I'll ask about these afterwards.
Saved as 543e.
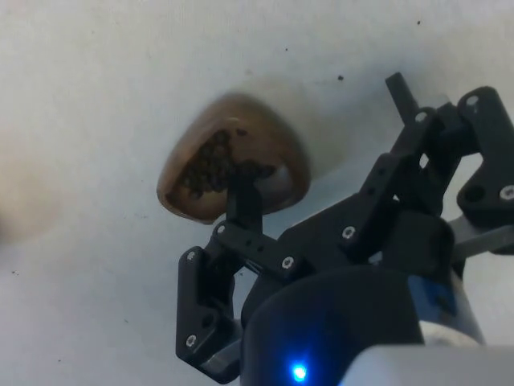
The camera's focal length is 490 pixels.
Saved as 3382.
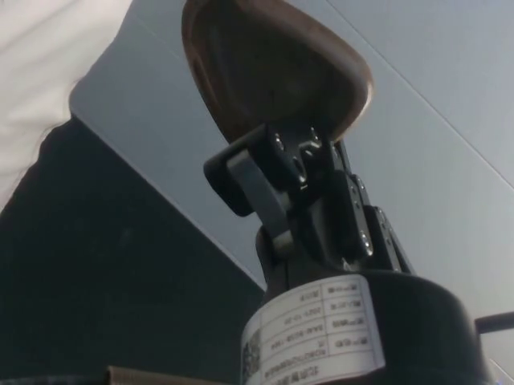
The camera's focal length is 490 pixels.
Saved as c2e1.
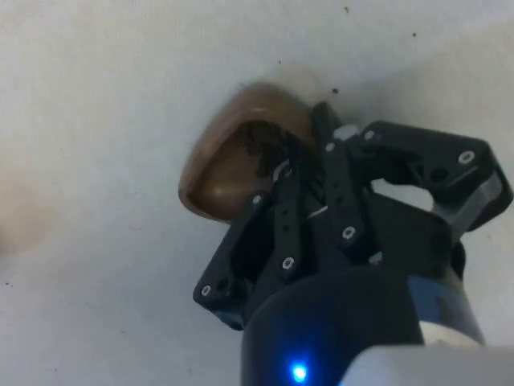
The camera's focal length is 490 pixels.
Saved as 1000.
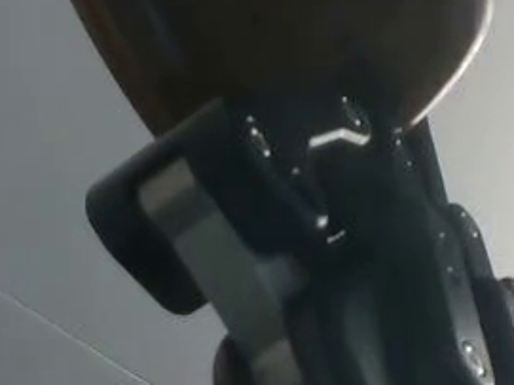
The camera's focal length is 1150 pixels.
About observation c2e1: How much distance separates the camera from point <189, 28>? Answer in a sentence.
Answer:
The range from the camera to point <189, 28> is 235 mm.
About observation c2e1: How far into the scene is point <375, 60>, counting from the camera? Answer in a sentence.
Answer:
Relative to the camera, point <375, 60> sits at a depth of 239 mm.
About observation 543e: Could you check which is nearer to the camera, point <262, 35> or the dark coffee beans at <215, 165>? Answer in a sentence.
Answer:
Comparing point <262, 35> and the dark coffee beans at <215, 165>, the smaller distance from the camera belongs to point <262, 35>.
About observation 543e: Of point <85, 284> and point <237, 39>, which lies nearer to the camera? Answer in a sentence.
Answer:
For point <85, 284> versus point <237, 39>, closer to the camera is point <237, 39>.
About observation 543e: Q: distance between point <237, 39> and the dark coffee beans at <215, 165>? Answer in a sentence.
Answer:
The 3D distance between point <237, 39> and the dark coffee beans at <215, 165> comes to 78 mm.
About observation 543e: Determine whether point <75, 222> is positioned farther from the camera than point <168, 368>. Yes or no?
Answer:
No
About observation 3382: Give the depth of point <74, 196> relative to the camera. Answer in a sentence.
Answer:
Point <74, 196> appears at a camera distance of 1416 mm.
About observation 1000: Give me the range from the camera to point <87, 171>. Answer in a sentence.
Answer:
The z-distance from the camera to point <87, 171> is 1372 mm.
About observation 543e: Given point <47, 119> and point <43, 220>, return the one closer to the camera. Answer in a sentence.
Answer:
Of point <47, 119> and point <43, 220>, the one in front from the camera's view is point <47, 119>.
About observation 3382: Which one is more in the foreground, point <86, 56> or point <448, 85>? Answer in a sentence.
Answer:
Point <86, 56> and point <448, 85> differ in depth, and the closer of them is point <86, 56>.
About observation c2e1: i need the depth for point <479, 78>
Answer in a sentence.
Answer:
Seen from the camera, point <479, 78> lies at a depth of 241 mm.
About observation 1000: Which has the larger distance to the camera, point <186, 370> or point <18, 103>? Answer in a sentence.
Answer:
Comparing point <18, 103> and point <186, 370>, the more distant object is point <186, 370>.
